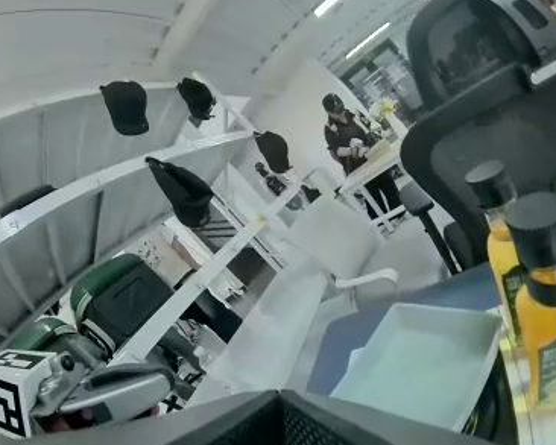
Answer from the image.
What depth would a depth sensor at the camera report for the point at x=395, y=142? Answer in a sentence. The depth is 75.7 inches.
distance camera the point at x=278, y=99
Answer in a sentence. I'd say 171.4 inches.
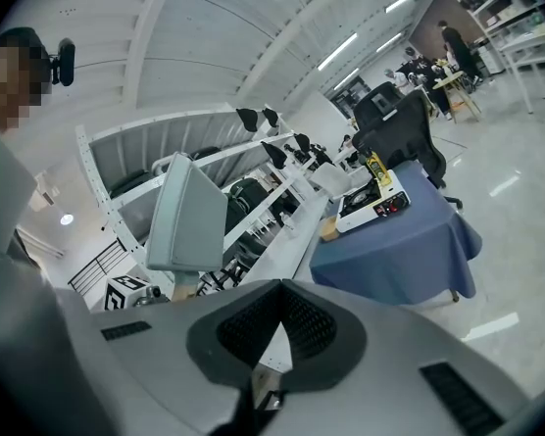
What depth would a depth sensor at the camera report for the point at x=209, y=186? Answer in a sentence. The depth is 10.4 inches.
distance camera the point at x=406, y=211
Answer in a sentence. I'd say 17.2 inches.
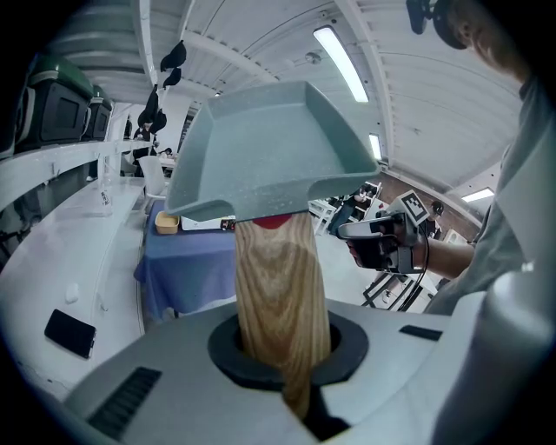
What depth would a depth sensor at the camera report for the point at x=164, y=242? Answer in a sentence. The depth is 17.9 inches.
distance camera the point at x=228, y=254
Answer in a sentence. I'd say 23.5 inches.
